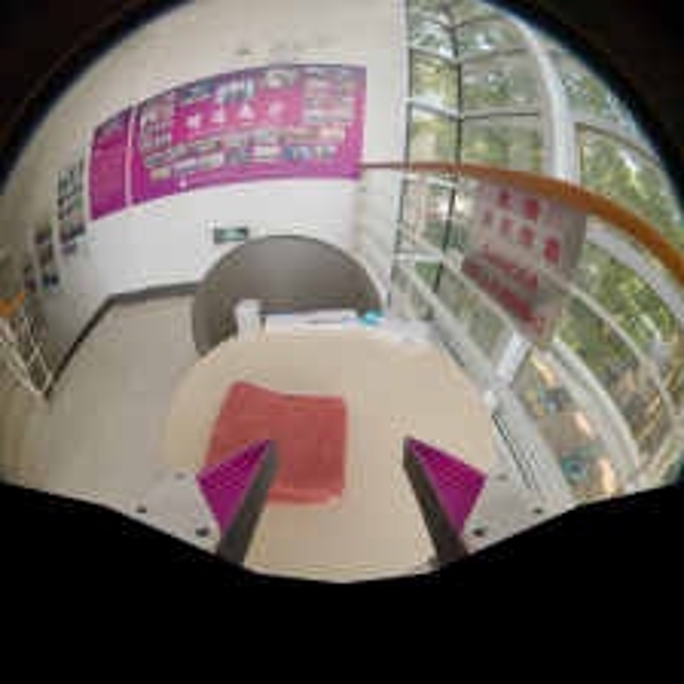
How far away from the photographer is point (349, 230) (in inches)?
89.92

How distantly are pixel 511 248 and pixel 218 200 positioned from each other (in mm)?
2279

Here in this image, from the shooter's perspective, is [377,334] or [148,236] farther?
[148,236]

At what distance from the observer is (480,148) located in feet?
5.310

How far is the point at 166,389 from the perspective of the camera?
1.373 m

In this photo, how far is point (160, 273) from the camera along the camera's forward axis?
2188 mm

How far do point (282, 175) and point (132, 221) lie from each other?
1572 mm

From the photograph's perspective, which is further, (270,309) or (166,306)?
(166,306)

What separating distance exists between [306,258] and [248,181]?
133.4 cm

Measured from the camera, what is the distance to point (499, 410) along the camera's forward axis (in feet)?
6.015

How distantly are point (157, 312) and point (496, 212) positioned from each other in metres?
2.666

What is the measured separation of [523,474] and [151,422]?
7.607ft

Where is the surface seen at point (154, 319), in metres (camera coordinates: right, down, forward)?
(-1.730, -0.202, 2.003)

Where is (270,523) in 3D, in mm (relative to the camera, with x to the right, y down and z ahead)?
(-92, 232, 271)

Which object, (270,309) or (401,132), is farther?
(401,132)

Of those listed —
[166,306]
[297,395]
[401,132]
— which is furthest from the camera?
[166,306]

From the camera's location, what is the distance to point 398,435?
40.1 cm

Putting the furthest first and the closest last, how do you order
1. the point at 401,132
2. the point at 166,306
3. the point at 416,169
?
the point at 166,306, the point at 401,132, the point at 416,169

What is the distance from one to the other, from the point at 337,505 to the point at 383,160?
7.967 ft

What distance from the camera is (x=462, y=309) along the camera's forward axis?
7.777 ft

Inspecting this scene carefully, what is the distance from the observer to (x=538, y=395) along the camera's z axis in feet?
4.679

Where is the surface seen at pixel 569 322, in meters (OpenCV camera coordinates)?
(1.410, -0.117, 1.194)

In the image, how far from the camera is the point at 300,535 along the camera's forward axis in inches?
10.29
